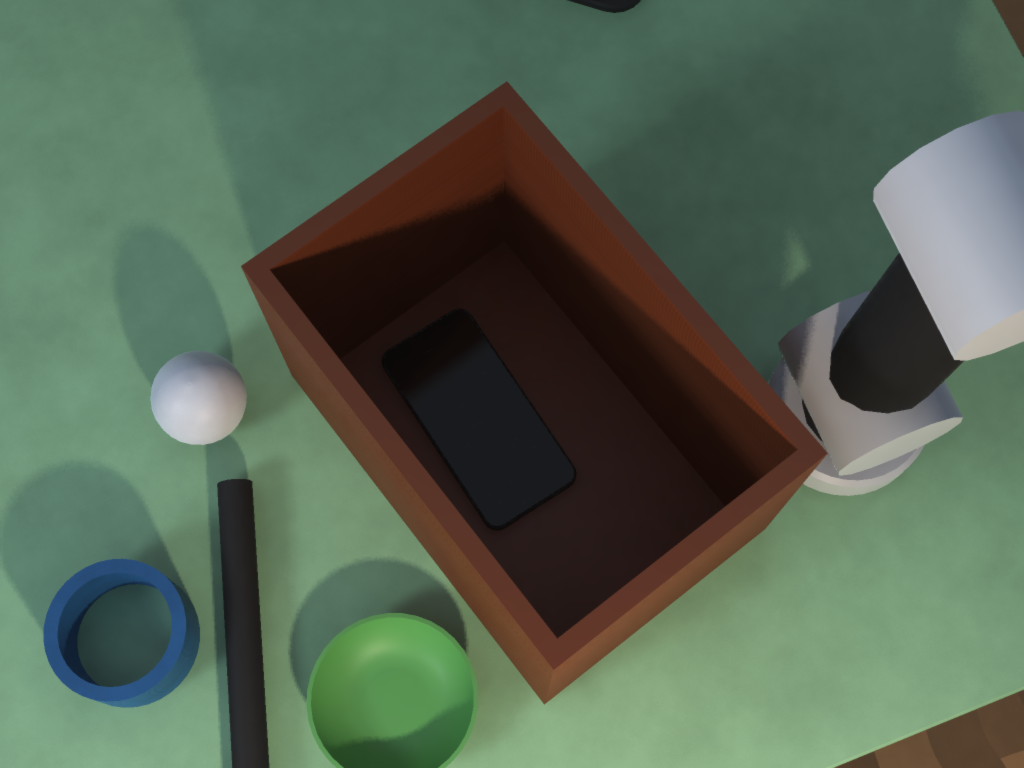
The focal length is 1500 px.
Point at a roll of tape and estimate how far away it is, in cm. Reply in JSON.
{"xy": [74, 611], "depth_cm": 102.5}
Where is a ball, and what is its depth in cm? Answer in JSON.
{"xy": [198, 397], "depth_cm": 102.7}
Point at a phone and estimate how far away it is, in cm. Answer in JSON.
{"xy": [479, 419], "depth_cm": 107.9}
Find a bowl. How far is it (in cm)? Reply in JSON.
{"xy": [392, 695], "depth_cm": 102.9}
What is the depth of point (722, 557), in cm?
100.5
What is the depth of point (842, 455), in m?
0.98
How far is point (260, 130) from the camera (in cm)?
115.8
